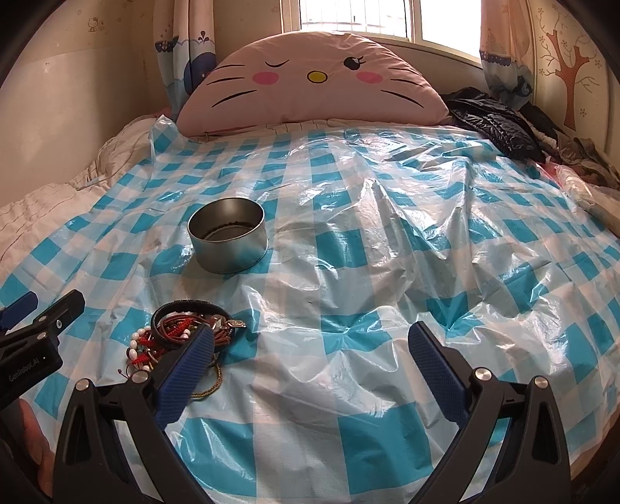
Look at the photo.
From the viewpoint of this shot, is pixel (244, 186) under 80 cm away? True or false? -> true
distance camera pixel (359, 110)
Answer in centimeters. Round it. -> It's 74 cm away.
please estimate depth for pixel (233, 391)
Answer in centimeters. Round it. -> Approximately 15 cm.
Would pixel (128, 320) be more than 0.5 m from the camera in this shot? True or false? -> false
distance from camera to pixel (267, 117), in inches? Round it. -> Somewhere near 31 in.
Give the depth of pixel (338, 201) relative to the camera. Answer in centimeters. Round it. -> Pixel (338, 201) sits about 34 cm away.
